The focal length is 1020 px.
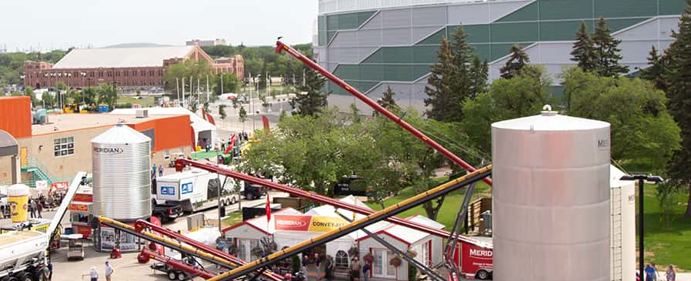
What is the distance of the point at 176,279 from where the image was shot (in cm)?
3950

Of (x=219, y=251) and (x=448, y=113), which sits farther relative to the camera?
(x=448, y=113)

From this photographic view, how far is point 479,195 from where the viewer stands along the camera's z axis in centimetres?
5558

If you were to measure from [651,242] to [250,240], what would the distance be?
18.0 meters

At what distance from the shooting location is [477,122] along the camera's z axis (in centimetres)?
5768

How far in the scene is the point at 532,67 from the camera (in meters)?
62.3

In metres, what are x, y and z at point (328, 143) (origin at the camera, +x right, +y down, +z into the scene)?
(-0.93, 0.17, 53.68)

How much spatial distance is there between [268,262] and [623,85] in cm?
2992

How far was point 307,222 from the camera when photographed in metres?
40.9

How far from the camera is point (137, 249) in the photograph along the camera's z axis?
45692 mm

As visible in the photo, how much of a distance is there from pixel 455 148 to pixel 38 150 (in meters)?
27.4

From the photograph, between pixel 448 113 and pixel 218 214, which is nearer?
pixel 218 214

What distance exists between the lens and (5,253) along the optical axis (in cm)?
3605

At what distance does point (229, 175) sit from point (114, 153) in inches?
399

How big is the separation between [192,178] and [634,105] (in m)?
23.2

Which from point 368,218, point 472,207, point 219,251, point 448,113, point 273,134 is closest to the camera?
point 368,218

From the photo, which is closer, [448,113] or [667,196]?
[667,196]

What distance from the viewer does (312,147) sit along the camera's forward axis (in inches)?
2109

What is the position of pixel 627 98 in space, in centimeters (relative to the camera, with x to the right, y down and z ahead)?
(1404, -206, 5207)

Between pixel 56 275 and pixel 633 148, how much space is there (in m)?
27.7

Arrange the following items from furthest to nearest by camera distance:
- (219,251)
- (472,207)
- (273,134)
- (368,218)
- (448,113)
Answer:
(448,113), (273,134), (472,207), (219,251), (368,218)

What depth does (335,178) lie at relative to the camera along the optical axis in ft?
171

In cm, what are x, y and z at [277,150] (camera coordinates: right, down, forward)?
(-366, 54, 5451)
